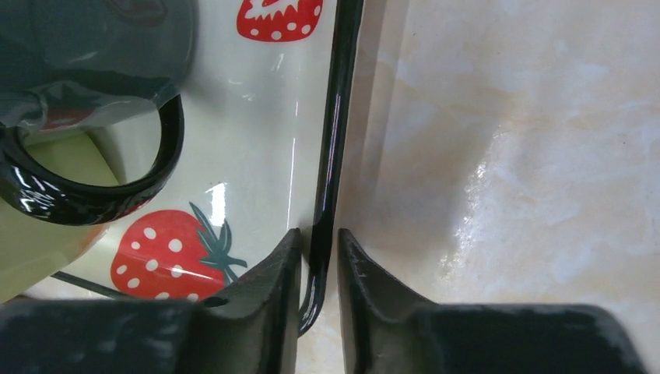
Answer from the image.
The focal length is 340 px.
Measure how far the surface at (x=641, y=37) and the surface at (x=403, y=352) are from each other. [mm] Straight line: 124 mm.
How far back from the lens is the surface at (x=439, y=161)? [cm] That's 13.0 cm.
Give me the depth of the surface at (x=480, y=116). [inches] Somewhere near 4.7 in.
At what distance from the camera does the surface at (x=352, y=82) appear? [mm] Looks like 128 mm.
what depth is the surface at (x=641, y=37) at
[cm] 10.0 cm from the camera.
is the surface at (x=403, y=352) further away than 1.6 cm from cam Yes
